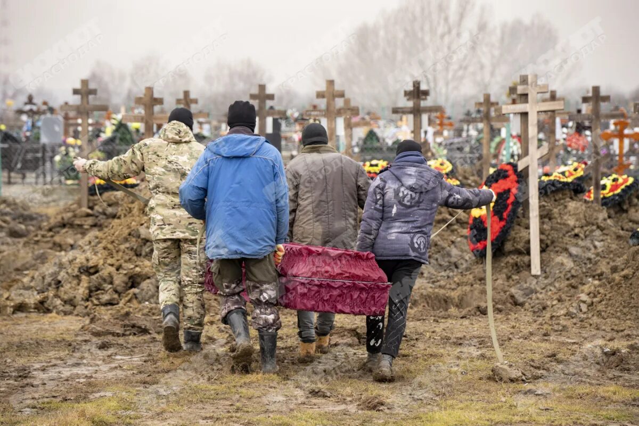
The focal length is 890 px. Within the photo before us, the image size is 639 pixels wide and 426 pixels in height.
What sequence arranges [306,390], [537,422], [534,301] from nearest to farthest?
[537,422] → [306,390] → [534,301]

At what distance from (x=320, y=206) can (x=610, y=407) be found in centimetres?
276

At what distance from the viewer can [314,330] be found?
759 cm

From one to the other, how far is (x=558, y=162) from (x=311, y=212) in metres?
18.5

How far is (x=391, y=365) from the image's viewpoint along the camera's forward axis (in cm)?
642

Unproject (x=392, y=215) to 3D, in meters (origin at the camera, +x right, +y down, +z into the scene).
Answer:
(0.54, 0.02, 6.55)

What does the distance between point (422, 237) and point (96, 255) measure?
6.48 metres

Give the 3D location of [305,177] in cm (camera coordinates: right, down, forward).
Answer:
(-11, -29, 720)

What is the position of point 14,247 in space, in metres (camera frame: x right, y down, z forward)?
(-5.51, 0.63, 16.02)

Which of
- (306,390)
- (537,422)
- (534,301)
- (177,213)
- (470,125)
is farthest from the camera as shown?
(470,125)

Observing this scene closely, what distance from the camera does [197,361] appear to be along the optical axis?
711 centimetres

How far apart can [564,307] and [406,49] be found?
6377 centimetres

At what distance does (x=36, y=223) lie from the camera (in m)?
20.2

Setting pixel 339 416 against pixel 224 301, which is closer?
pixel 339 416

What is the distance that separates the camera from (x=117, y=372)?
6812 millimetres

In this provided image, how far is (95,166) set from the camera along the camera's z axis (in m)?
7.47

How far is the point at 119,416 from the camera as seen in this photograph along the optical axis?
17.3 feet

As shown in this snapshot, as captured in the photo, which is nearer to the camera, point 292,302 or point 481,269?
point 292,302

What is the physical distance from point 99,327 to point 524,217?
5516mm

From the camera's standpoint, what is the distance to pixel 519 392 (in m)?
5.92

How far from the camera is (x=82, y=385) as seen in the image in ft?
20.6

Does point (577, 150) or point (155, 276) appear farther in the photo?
point (577, 150)

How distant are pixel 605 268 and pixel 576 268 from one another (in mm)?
374
